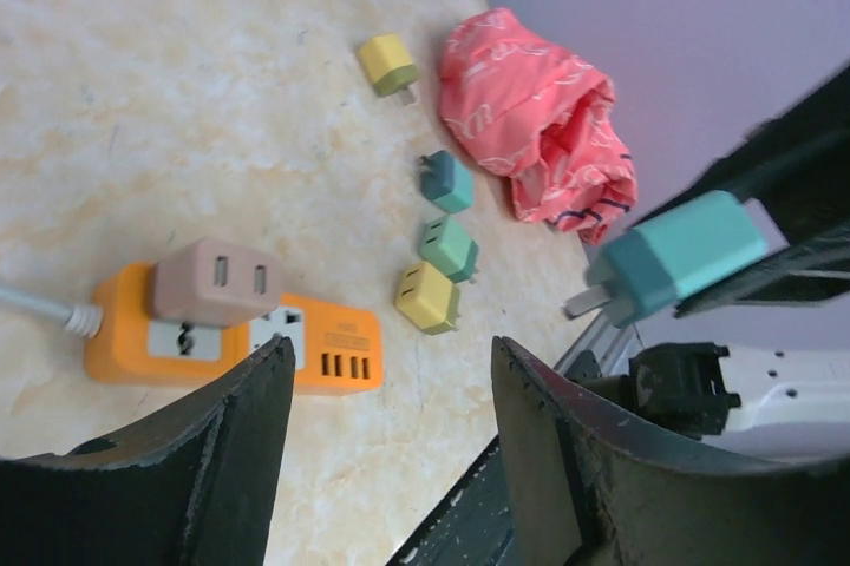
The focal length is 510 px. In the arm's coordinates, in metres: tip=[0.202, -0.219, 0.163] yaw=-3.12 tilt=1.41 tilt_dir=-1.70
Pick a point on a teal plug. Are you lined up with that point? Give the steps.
Teal plug: at (698, 242)
Going straight down, the gripper lands at: (175, 424)
Gap right in the picture: about 0.064 m
Gap up in the picture: about 0.034 m
Picture right, in the arm's axes = (cos(yaw), sin(yaw)) = (cos(-3.12), sin(-3.12)) = (-1.000, -0.022)
Picture up, in the arm's axes = (-sin(yaw), cos(yaw)) = (0.022, -1.000)
Move = gap right * picture right + gap up * picture up = 0.064 * (-1.000, -0.022) + 0.034 * (0.022, -1.000) = (-0.063, -0.035) m
Target = tip + move = (0.202, -0.219) + (-0.063, -0.035) = (0.139, -0.254) m
Length of the move = sqrt((-0.063)^2 + (-0.035)^2) = 0.072 m
Lined up (within 0.02 m)? 0.072 >= 0.02, so no
